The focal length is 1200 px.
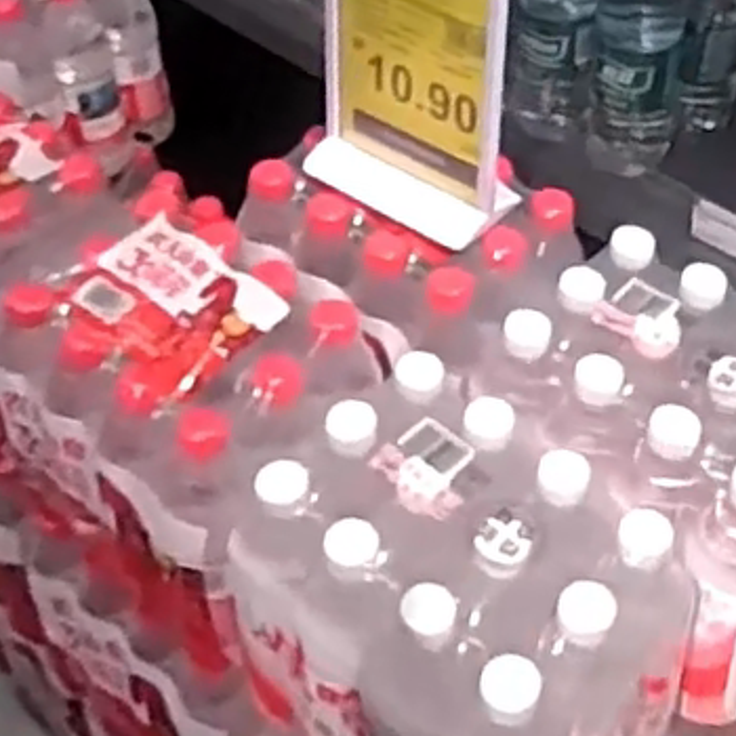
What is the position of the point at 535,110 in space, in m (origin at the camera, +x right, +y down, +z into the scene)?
(0.143, -0.219, 0.997)

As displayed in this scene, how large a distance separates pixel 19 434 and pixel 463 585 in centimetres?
39.5

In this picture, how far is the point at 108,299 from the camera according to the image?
2.887ft

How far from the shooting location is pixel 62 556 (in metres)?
1.050

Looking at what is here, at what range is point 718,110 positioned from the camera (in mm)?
946

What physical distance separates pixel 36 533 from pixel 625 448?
0.525 metres

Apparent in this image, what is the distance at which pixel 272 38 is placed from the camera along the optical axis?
1.240m

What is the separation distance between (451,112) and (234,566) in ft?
1.099

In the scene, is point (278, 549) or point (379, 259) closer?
point (278, 549)

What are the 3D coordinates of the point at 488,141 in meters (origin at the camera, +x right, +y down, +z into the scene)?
(0.084, -0.157, 0.818)

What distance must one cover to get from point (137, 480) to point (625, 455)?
1.065ft

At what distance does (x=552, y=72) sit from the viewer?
0.917m

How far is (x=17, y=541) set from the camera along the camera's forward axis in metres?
1.093

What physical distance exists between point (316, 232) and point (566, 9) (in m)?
0.256

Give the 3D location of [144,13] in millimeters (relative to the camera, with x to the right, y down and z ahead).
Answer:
(-237, -375, 1253)

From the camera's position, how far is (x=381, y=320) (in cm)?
88.6

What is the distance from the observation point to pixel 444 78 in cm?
81.9

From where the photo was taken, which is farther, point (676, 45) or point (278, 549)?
point (676, 45)

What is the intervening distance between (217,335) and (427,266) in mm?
154

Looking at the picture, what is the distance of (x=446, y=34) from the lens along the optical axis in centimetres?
79.6
